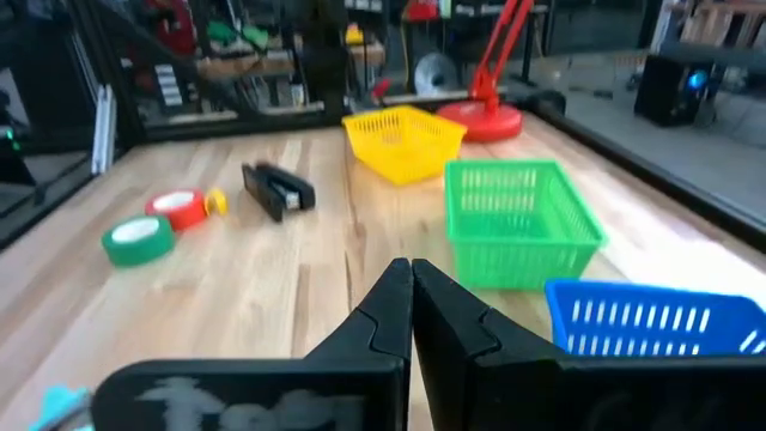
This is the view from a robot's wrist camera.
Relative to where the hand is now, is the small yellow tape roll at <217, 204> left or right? Left.
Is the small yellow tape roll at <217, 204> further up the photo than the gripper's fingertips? Yes.
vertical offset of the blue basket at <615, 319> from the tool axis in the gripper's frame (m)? Down 0.091 m.
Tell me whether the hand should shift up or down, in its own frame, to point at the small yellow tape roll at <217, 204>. Down.
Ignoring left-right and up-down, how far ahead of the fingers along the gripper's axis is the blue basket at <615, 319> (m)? 0.109 m.
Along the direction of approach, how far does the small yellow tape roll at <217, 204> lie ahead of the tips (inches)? 13.1 in.
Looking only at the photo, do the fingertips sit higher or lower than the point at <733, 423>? Higher.
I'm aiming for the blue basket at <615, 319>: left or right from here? Right.
